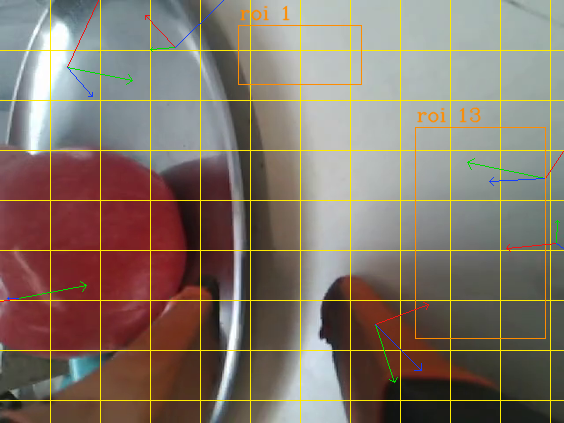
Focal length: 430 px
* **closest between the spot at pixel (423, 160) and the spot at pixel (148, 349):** the spot at pixel (148, 349)
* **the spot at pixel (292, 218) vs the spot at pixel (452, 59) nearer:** the spot at pixel (452, 59)
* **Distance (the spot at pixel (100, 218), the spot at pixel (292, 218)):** 61 mm
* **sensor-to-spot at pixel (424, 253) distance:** 106 mm
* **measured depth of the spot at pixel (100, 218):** 139 mm
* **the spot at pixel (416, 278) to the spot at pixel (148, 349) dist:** 65 mm
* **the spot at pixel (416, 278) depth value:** 108 mm
